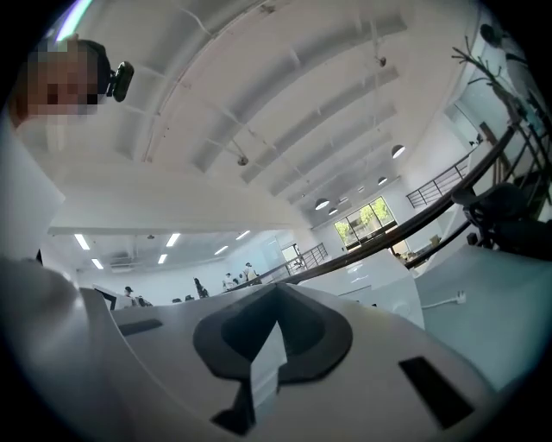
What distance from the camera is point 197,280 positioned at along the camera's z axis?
13.792 feet

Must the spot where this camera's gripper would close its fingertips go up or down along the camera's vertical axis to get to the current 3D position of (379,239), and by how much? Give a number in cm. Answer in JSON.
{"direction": "down", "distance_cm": 5.6}

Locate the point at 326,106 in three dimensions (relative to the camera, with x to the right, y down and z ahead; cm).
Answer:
(121.4, -289.3, 256.5)

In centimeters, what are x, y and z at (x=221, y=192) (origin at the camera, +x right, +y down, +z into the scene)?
(-142.0, -69.9, 305.8)

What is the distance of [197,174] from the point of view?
261.4cm

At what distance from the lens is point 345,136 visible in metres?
3.652

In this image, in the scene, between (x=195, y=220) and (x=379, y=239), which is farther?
(x=195, y=220)

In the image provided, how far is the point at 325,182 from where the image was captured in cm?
528.1

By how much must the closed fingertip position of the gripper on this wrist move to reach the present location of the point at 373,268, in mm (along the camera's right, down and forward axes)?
(312, 99, 248)

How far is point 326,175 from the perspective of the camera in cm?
517.3

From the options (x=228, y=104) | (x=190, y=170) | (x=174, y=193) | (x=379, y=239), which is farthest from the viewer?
(x=190, y=170)

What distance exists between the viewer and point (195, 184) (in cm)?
255.2

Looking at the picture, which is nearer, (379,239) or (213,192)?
(379,239)

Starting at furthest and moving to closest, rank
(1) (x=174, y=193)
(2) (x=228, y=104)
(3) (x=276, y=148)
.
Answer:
1. (3) (x=276, y=148)
2. (1) (x=174, y=193)
3. (2) (x=228, y=104)

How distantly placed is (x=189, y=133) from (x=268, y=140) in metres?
1.843

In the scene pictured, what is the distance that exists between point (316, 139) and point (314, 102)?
1.165 metres

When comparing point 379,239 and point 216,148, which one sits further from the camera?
point 216,148

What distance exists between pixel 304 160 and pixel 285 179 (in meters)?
0.955

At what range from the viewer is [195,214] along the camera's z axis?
7.605 feet

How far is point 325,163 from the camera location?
444.9cm

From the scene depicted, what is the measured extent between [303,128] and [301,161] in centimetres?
124.4

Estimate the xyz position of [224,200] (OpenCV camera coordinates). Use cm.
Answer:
(-132.1, -50.1, 306.2)

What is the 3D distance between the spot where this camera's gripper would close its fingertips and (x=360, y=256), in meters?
0.774

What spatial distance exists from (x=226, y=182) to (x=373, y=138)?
210.81 inches

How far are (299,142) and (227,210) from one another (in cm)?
262.5

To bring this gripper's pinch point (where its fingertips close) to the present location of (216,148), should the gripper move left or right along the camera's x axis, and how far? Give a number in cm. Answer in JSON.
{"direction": "left", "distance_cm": 129.7}

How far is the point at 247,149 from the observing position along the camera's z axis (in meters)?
2.951
